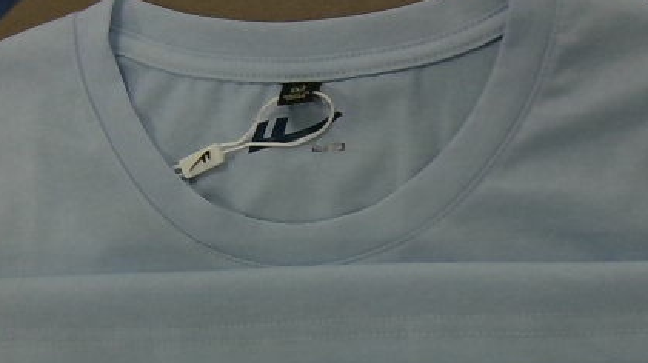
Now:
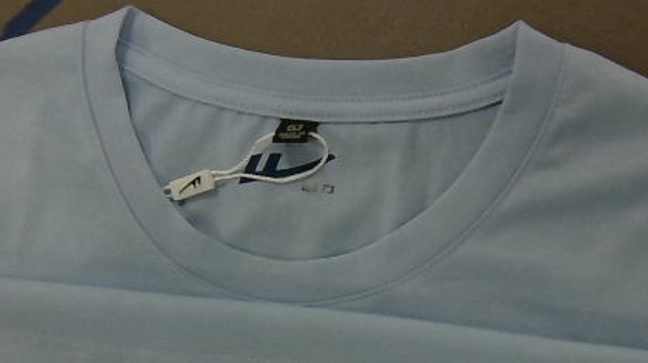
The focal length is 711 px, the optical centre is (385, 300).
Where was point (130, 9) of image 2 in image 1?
out of view
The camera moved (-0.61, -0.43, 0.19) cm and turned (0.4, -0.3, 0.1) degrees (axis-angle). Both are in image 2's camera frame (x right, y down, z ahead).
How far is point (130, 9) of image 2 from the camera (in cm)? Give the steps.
In image 1: out of view, so can't triangulate
Depth by eye: about 29.3 cm
